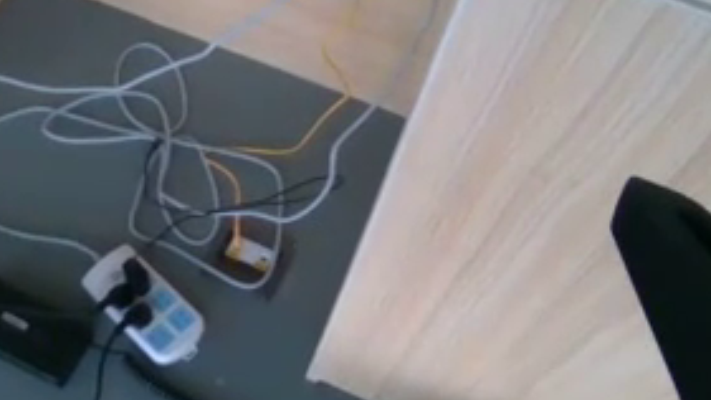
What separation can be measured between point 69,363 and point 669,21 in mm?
801

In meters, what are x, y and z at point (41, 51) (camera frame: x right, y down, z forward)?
(-0.467, -0.222, 1.226)

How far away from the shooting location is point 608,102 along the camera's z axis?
20.60 inches

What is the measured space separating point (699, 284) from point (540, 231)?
537 mm

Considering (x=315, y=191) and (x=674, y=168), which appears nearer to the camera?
(x=674, y=168)

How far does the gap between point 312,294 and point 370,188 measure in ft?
0.595

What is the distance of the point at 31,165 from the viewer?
1134mm

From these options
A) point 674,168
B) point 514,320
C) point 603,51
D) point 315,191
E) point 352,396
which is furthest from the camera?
point 315,191

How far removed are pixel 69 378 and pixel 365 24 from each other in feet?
1.963

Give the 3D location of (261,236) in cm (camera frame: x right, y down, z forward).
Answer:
(-12.7, 4.9, 113.9)

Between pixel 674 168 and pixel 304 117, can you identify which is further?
pixel 304 117

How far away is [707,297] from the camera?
11.4cm

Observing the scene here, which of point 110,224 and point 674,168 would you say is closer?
point 674,168

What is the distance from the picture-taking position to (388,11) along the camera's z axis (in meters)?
1.118

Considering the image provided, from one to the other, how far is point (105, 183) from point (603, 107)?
0.784 meters

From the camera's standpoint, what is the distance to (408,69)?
119.6cm

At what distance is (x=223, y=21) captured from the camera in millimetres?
1232

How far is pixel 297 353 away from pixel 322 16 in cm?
45.2

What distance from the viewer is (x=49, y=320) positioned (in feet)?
3.362

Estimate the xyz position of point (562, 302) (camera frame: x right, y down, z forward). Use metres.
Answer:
(0.165, 0.083, 0.710)

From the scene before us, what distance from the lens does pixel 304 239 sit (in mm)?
1155

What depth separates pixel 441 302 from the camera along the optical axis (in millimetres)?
776

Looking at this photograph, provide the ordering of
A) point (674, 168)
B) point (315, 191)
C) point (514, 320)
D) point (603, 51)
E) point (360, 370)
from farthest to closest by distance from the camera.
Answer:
1. point (315, 191)
2. point (360, 370)
3. point (514, 320)
4. point (674, 168)
5. point (603, 51)
